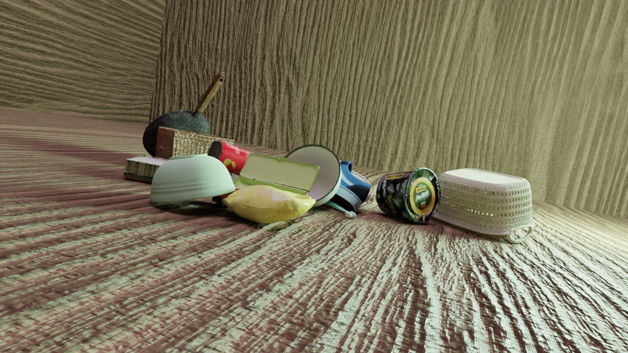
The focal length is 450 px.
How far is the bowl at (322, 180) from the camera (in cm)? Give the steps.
Edge pixels: (297, 147), (328, 201)
Actual span ≈ 14.4 cm
Apparent span = √((328 − 297)² + (201 − 147)²) = 62 px
Depth = focal length × actual span / apparent span = 450 × 14.4 / 62 = 104.5 cm
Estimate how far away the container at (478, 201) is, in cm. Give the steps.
Edge pixels: (438, 206), (535, 225)
Actual span ≈ 25.0 cm
Apparent span = √((535 − 438)² + (225 − 206)²) = 99 px
Depth = focal length × actual span / apparent span = 450 × 25.0 / 99 = 113.6 cm
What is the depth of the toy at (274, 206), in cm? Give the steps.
Edge pixels: (228, 195), (304, 213)
Actual span ≈ 14.1 cm
Apparent span = √((304 − 228)² + (213 − 195)²) = 78 px
Depth = focal length × actual span / apparent span = 450 × 14.1 / 78 = 81.3 cm
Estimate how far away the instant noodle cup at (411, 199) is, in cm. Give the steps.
Edge pixels: (375, 196), (440, 196)
Actual span ≈ 16.0 cm
Apparent span = 440 − 375 = 65 px
Depth = focal length × actual span / apparent span = 450 × 16.0 / 65 = 110.8 cm
